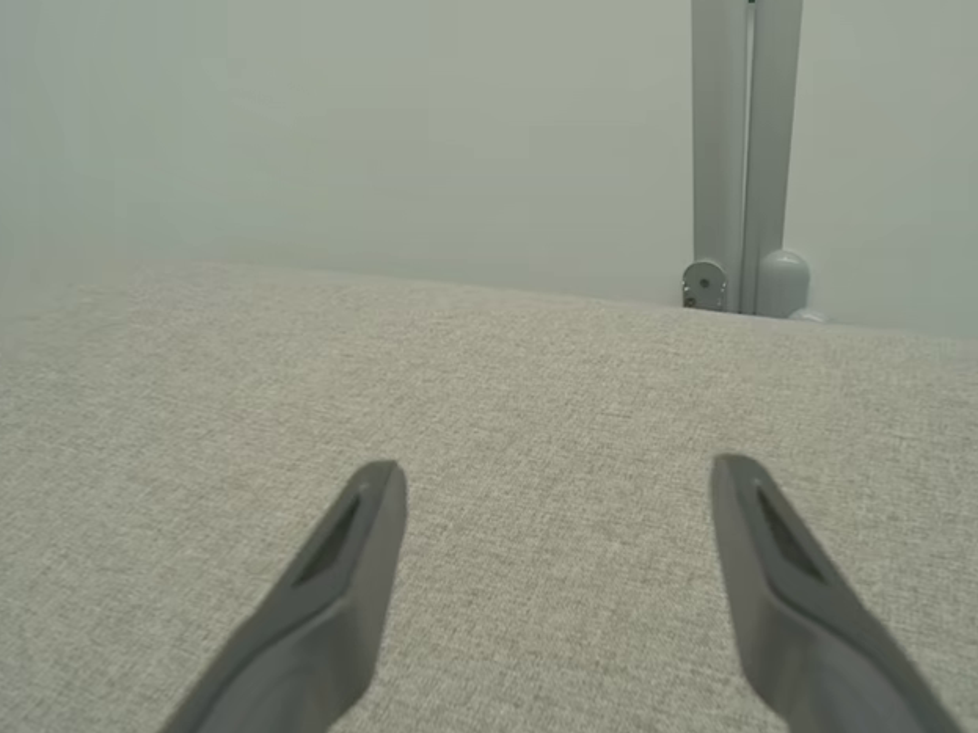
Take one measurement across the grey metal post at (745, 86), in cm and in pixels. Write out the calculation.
True size ≈ 7.1 cm
Edge pixels: (692, 86), (795, 87)
Apparent size = √((795 - 692)² + (87 - 86)²) = 103 px
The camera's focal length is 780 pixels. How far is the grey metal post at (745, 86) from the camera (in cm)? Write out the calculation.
Distance = focal length × true size / apparent size = 780 × 7.1 / 103 = 53.8 cm
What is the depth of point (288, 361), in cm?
32.1
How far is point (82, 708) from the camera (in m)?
0.192
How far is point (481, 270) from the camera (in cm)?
71.7
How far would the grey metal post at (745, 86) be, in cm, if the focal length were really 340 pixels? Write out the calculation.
Distance = focal length × true size / apparent size = 340 × 7.1 / 103 = 23.4 cm
